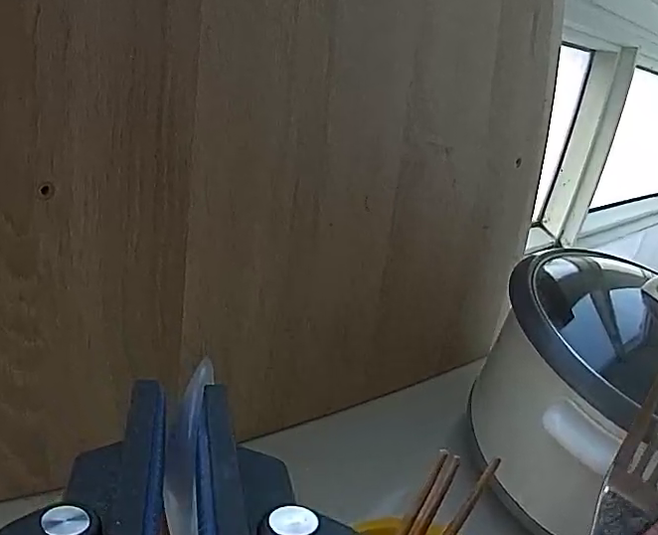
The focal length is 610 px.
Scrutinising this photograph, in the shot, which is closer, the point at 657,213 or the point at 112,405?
the point at 112,405

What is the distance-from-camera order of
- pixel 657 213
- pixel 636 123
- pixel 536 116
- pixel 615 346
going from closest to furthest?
1. pixel 615 346
2. pixel 536 116
3. pixel 636 123
4. pixel 657 213

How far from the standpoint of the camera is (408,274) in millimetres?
494

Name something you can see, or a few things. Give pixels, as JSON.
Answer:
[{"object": "metal fork", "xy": [622, 494]}]

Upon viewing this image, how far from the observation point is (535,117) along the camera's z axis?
0.538 m

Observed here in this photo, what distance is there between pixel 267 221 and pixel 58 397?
16.9cm

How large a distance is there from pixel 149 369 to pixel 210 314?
0.169ft

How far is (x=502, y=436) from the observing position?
433mm

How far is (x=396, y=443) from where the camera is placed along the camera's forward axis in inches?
19.47

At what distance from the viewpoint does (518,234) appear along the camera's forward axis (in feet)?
1.923

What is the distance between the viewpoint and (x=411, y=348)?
0.537m

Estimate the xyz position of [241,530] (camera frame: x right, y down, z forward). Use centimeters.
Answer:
(-1.1, 3.6, 7.8)

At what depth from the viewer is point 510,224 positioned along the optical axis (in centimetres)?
56.8

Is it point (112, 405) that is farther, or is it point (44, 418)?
point (112, 405)

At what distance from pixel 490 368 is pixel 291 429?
16.7cm

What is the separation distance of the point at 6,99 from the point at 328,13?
198 mm

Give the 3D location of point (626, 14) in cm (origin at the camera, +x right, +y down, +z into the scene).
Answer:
(42.3, -32.5, 71.1)

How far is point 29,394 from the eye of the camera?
1.046 feet
